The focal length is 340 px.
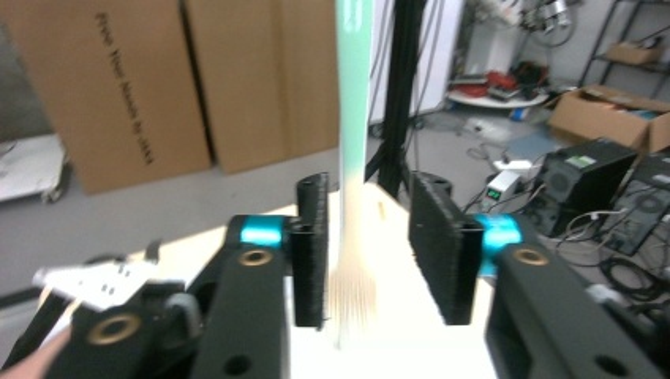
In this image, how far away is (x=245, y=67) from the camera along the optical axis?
163.8 centimetres

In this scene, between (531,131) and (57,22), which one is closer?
(57,22)

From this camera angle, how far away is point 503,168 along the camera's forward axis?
1.981 m

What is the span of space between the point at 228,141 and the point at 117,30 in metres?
0.658

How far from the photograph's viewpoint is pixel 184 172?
188.6 cm

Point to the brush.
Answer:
(353, 119)

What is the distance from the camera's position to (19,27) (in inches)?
50.10

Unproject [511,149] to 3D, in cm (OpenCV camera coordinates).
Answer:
(118.2, -27.4, 227.3)

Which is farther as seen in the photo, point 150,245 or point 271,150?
point 271,150

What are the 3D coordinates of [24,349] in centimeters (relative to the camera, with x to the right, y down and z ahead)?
(-31.5, 16.2, 34.8)

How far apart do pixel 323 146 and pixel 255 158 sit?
1.414 feet

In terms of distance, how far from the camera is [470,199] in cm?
181.1

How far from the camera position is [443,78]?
2.484m

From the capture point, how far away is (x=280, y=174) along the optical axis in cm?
192.8

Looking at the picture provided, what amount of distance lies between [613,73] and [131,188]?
11.014ft

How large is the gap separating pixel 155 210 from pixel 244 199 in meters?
0.416

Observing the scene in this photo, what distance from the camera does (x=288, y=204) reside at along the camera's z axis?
1706mm

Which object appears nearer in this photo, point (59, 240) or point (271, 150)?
point (59, 240)
